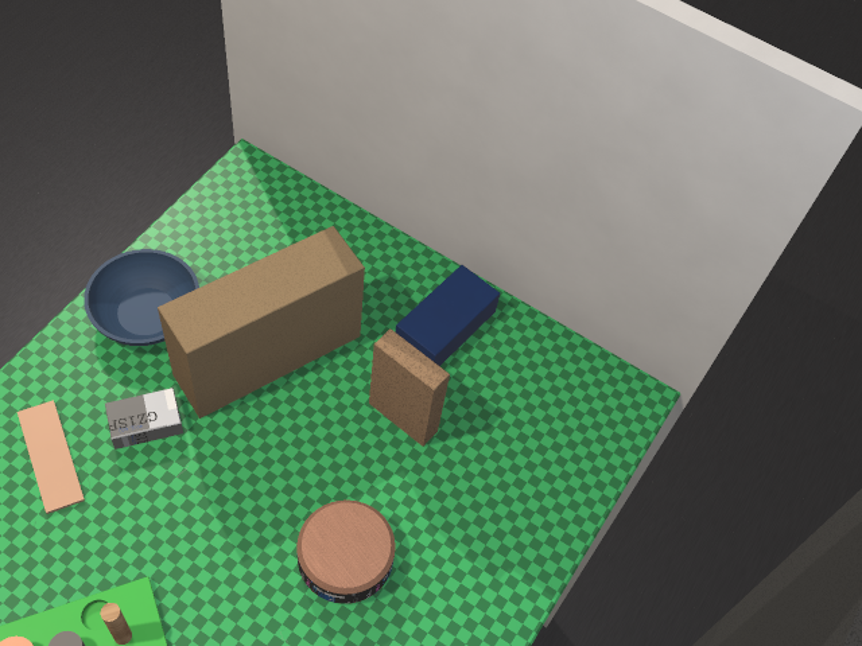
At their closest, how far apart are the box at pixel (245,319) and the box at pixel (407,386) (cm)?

6 cm

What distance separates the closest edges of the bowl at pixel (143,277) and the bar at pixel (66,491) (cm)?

8 cm

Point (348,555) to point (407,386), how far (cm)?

15 cm

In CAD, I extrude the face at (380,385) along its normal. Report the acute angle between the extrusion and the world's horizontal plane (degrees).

0 deg

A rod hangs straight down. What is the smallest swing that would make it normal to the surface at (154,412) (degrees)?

0 deg

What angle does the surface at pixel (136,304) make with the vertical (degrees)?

90 deg

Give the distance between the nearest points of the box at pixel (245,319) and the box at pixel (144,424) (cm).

1 cm

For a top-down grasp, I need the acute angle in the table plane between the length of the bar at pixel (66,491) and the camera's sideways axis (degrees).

66 deg

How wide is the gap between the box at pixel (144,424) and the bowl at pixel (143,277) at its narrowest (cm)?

5 cm

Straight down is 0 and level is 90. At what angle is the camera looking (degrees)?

32 deg

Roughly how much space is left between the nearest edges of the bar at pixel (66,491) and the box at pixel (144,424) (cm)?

4 cm

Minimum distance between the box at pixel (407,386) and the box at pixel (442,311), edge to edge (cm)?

4 cm

